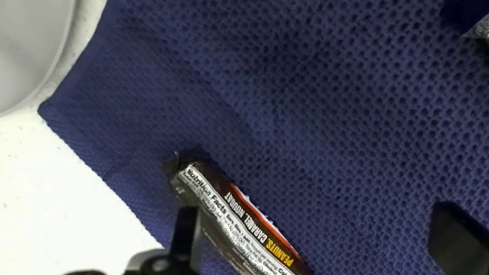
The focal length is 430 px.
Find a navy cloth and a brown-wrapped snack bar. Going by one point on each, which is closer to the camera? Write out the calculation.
Navy cloth: pixel (294, 68), depth ≈ 21.2 cm
Brown-wrapped snack bar: pixel (250, 243), depth ≈ 25.1 cm
Comparison: 21.2 < 25.1
Answer: navy cloth
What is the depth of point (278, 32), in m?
0.203
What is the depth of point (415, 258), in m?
0.248
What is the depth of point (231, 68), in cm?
22.1
